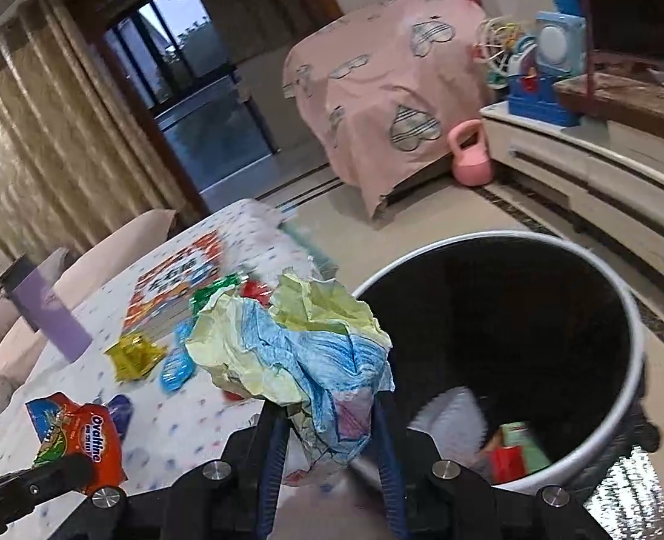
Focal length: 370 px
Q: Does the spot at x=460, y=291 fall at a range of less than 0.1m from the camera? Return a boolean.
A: False
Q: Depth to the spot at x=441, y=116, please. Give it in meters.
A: Approximately 1.303m.
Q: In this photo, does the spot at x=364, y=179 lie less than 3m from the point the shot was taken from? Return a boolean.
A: True
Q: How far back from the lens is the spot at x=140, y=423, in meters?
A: I'd say 0.307m.
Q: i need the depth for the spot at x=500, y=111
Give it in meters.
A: I'd say 1.112m.
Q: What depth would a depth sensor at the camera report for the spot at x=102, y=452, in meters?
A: It's 0.149m away.
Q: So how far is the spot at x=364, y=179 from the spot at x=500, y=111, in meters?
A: Somewhere around 0.573m.
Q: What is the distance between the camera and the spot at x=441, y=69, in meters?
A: The spot at x=441, y=69 sits about 1.213m away.
